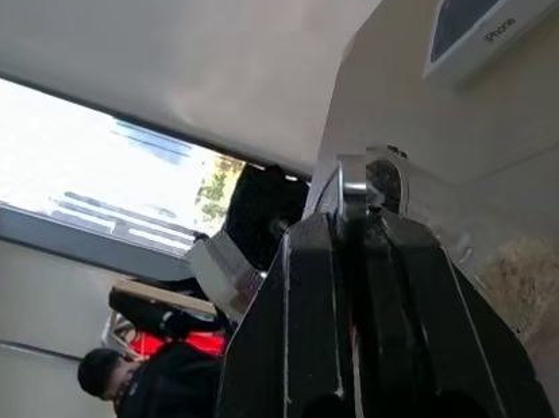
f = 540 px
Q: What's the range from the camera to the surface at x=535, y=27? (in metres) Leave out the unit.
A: 0.380
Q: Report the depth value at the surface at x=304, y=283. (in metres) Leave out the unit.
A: 0.071
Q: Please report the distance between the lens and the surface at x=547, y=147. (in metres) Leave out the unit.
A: 0.329
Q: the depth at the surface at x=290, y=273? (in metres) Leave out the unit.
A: 0.073
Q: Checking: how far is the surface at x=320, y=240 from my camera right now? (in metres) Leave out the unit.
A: 0.079
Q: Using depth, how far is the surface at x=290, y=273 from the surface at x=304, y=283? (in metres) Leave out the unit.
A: 0.003
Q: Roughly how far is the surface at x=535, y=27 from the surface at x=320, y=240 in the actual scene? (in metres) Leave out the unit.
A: 0.376
